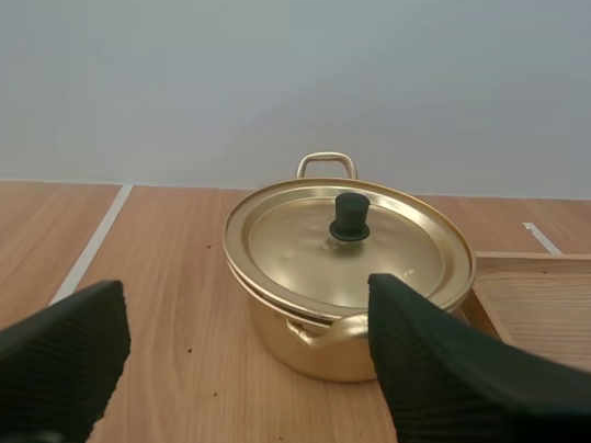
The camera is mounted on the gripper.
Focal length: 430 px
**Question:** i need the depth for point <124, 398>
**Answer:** Its depth is about 10.2 inches.

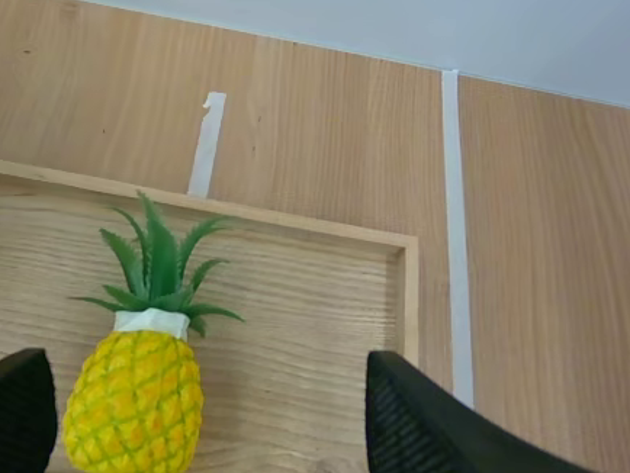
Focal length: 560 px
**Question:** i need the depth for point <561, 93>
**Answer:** Its depth is about 17.3 inches.

